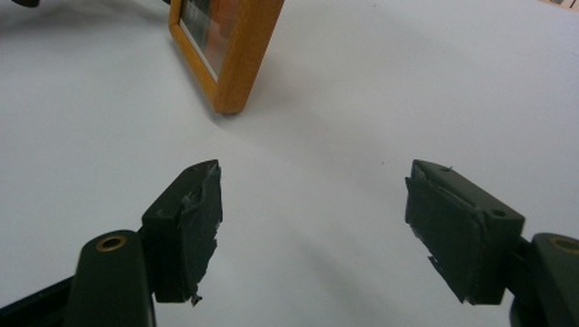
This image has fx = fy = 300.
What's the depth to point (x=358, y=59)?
252 mm.
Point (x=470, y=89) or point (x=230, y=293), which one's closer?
Point (x=230, y=293).
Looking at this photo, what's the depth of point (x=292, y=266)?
150 mm.
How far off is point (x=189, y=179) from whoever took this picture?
86 mm.
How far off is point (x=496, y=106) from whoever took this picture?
219 mm.
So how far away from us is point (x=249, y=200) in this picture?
172 mm.
